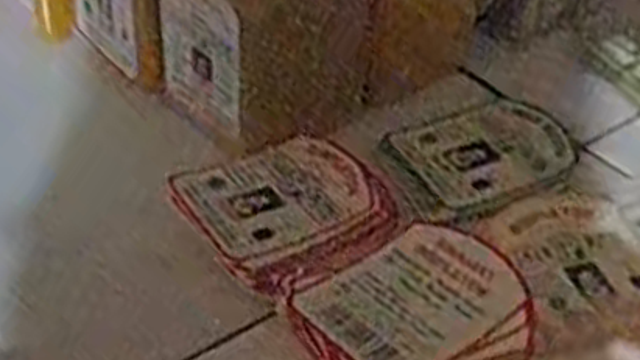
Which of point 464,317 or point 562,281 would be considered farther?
point 562,281

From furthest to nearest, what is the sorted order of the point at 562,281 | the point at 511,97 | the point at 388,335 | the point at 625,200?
1. the point at 511,97
2. the point at 625,200
3. the point at 562,281
4. the point at 388,335

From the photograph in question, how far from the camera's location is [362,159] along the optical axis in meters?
0.43

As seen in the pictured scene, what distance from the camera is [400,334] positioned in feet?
1.12

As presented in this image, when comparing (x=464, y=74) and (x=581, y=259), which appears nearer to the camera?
(x=581, y=259)

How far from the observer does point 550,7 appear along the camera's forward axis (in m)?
0.49

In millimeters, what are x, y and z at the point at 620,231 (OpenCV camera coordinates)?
(115, 20, 412)

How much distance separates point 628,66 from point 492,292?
0.584 ft

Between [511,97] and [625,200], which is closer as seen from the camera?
[625,200]

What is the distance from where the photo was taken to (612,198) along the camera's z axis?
42.7cm

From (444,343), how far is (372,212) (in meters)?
0.08

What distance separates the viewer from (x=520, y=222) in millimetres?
412

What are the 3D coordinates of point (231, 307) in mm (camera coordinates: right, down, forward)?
(-31, 44, 370)

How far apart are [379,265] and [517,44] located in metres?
0.16

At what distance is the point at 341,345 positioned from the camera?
13.27 inches

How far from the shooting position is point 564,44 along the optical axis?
494 mm

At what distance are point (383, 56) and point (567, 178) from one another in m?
0.09

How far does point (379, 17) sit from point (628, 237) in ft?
0.46

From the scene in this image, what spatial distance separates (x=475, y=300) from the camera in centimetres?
35.4

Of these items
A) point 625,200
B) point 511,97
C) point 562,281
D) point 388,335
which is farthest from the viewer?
point 511,97

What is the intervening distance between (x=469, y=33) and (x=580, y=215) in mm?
107

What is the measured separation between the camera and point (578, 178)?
17.13 inches

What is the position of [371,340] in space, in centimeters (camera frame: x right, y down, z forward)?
(1.6, 5.1, 33.9)
